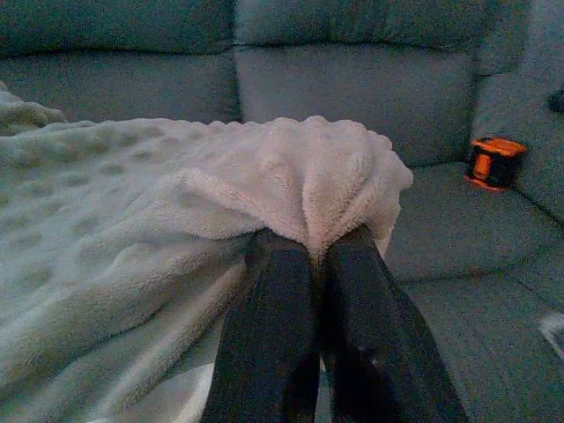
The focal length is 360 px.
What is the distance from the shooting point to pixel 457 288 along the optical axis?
52.7 cm

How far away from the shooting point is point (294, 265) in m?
0.071

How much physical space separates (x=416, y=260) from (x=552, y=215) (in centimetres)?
34.4

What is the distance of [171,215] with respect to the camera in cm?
9.6

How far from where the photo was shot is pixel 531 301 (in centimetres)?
50.4

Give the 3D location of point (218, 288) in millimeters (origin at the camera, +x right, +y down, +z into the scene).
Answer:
(-17, 22, 98)

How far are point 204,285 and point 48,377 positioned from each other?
1.55 inches

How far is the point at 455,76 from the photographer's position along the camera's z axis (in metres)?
0.804

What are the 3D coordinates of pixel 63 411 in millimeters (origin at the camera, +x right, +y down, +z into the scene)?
(-48, 45, 78)

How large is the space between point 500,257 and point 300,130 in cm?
59.0

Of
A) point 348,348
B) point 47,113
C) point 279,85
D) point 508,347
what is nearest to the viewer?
point 348,348

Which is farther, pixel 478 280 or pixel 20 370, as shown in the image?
pixel 478 280

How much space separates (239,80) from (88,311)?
2.313 feet

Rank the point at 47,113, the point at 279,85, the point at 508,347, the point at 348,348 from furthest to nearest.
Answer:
the point at 279,85, the point at 508,347, the point at 47,113, the point at 348,348

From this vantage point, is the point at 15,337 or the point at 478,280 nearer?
the point at 15,337

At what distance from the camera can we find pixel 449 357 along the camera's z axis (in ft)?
1.410

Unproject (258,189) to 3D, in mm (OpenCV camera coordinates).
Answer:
(-6, -5, 93)

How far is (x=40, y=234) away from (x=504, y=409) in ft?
1.601

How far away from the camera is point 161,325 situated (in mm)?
92

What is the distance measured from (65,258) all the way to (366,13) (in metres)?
0.760

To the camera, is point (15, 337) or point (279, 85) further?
point (279, 85)

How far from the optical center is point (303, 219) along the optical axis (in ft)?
0.280

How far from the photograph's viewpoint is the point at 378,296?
0.065 m
